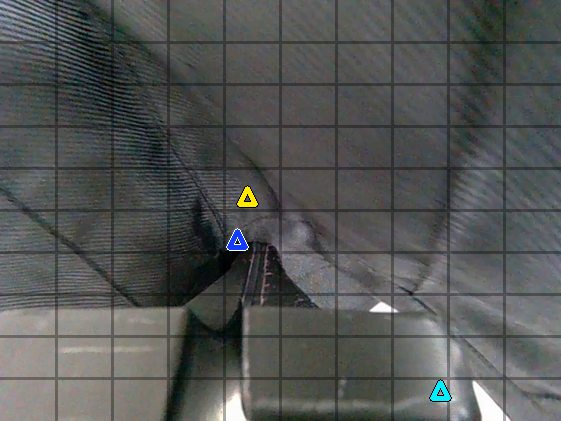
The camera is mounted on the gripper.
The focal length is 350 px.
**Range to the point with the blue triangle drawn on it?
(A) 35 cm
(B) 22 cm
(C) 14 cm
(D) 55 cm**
C

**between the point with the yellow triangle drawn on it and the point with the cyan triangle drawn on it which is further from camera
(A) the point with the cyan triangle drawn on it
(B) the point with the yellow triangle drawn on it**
B

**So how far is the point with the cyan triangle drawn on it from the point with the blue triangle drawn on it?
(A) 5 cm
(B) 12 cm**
B

